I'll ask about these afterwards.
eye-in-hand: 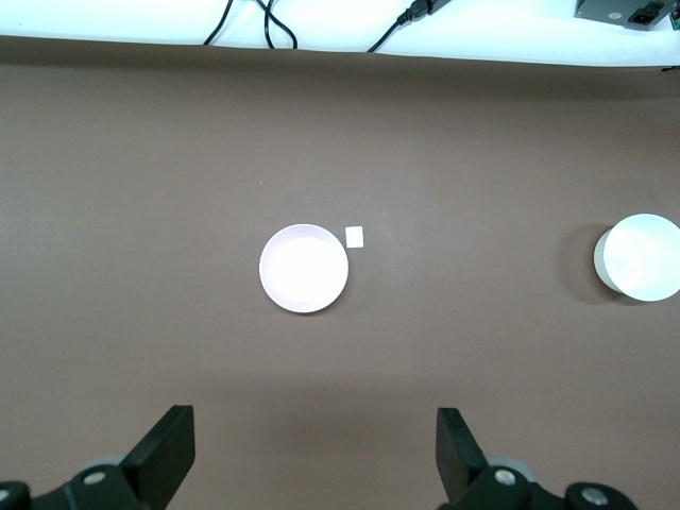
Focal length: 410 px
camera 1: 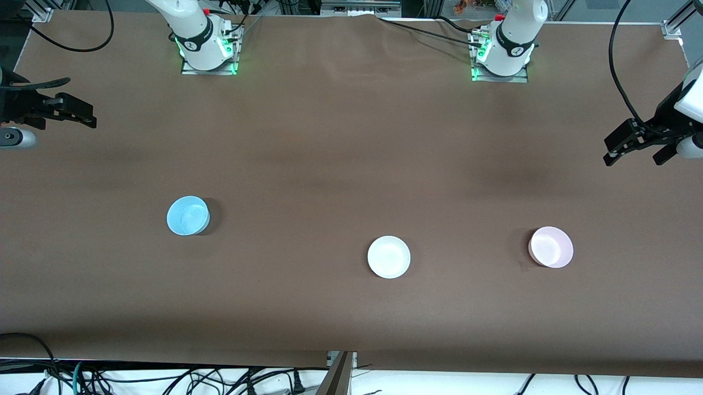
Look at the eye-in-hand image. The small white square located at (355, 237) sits 439mm from the gripper's fingertips.
